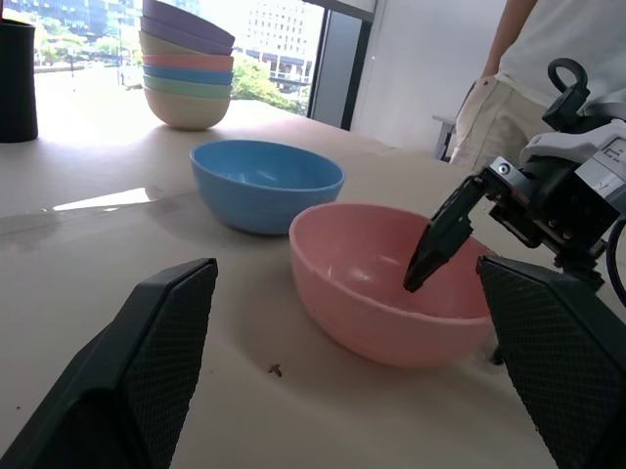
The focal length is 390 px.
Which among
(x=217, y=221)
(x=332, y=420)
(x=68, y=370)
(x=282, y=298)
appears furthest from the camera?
(x=217, y=221)

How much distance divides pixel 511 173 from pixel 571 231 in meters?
0.043

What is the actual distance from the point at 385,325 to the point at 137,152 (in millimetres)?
404

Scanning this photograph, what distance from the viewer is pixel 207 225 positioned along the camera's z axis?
12.64 inches

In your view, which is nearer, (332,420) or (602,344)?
(602,344)

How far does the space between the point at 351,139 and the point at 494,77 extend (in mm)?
388

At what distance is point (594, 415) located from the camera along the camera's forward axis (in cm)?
6.2

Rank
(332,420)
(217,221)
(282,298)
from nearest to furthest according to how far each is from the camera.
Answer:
(332,420) < (282,298) < (217,221)

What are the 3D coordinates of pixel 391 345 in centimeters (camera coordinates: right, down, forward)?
(3.6, 5.0, 17.8)

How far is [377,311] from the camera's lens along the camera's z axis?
166mm

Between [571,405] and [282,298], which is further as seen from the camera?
[282,298]

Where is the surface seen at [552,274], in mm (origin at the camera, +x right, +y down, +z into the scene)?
(50, 8, 80)

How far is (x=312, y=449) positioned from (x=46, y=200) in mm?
291

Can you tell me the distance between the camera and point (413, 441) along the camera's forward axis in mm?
170

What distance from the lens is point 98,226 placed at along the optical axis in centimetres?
29.1

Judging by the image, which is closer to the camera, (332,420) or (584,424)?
(584,424)

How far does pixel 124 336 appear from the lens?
0.210ft

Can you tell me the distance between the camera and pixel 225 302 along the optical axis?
0.232m

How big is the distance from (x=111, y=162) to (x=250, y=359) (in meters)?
0.319

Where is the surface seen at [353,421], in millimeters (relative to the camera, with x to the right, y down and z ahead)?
(18, 84, 174)

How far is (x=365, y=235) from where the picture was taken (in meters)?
0.278

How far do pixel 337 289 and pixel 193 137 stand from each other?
458 mm

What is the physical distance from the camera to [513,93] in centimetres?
83.9
